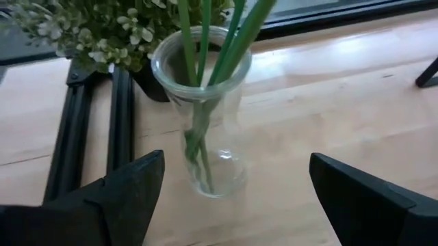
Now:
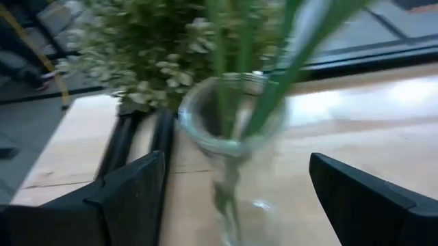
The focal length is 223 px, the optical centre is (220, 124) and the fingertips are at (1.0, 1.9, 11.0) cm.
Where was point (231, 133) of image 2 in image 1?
[200, 82]
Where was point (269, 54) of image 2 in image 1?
[228, 9]
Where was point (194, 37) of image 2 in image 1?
out of view
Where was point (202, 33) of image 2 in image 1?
out of view
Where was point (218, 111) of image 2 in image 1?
[186, 66]
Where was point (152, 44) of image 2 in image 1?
out of view
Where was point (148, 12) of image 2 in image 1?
out of view
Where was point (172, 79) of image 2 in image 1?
[133, 36]
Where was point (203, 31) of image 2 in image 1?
out of view
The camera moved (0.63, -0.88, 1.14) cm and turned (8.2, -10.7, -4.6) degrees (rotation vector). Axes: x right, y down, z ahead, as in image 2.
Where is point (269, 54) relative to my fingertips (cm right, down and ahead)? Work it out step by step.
In image 1: (228, 9)
Lens distortion: small
Corrected for the turn = (228, 9) rotated by (-8.2, 10.7, 4.6) degrees = (276, 47)
Parallax in x = 276 - 269 = 7 px, too small to triangulate
Estimated depth ≈ 15.2 cm
Right of the camera = (x - centre x) × depth / focal length = (269 - 220) × 15.2 / 223 = 3.3 cm
Down from the camera = (y - centre y) × depth / focal length = (54 - 124) × 15.2 / 223 = -4.8 cm
Offset = (right, down, depth) - fingertips = (3.3, -4.8, 15.2) - (1.0, 1.9, 11.0) = (2.3, -6.7, 4.2) cm
Between the fingers? no
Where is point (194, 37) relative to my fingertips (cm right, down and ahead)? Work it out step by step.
In image 1: out of view, so can't triangulate
Estimated depth ≈ 12.7 cm
Right of the camera = (x - centre x) × depth / focal length = (194 - 220) × 12.7 / 223 = -1.5 cm
Down from the camera = (y - centre y) × depth / focal length = (37 - 124) × 12.7 / 223 = -5.0 cm
Offset = (right, down, depth) - fingertips = (-1.5, -5.0, 12.7) - (1.0, 1.9, 11.0) = (-2.5, -6.9, 1.7) cm
Between the fingers? no
